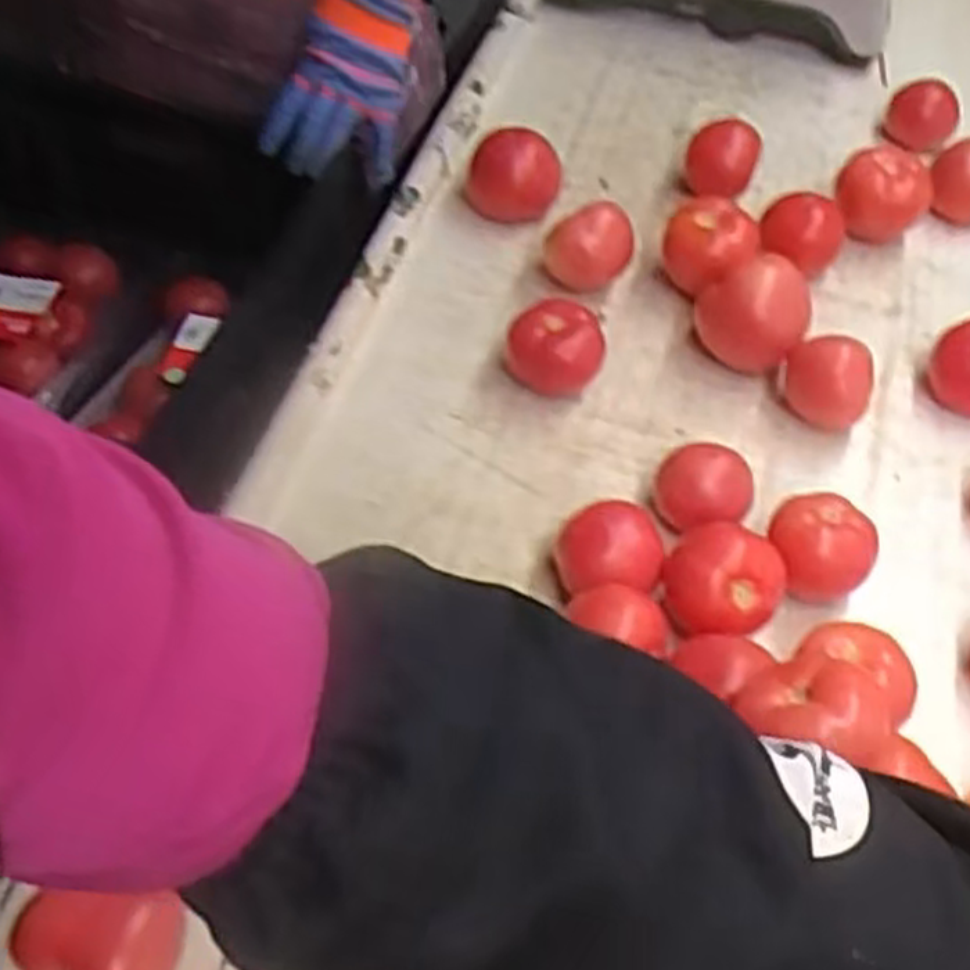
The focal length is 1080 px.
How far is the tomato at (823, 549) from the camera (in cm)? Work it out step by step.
Edges: (823, 492), (823, 605)
True size ≈ 6.7 cm
Size in pixels = 605 − 492 = 113 px
Depth = focal length × true size ÷ size in pixels = 1080 × 6.7 ÷ 113 = 64.0 cm
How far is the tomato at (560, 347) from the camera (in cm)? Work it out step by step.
Edges: (502, 349), (606, 348)
True size ≈ 7.0 cm
Size in pixels = √((606 − 502)² + (349 − 348)²) = 104 px
Depth = focal length × true size ÷ size in pixels = 1080 × 7.0 ÷ 104 = 72.7 cm
